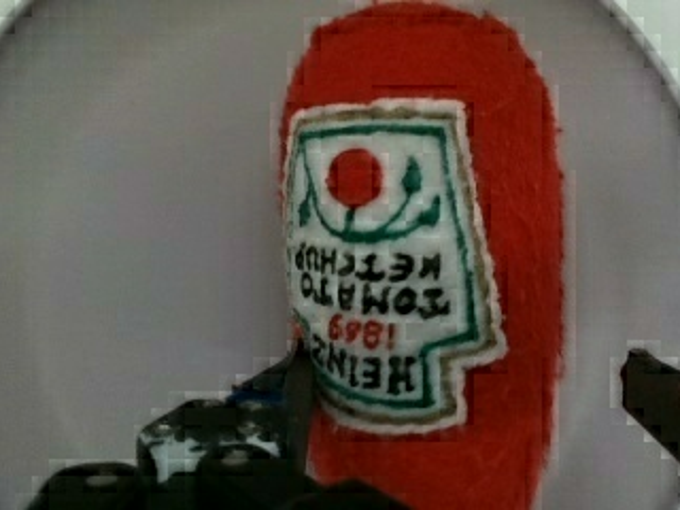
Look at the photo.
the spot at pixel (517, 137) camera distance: 0.138 metres
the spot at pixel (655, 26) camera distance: 0.178 metres
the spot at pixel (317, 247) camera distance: 0.144 metres
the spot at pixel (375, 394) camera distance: 0.146 metres
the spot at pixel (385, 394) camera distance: 0.145 metres
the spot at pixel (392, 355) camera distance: 0.143 metres
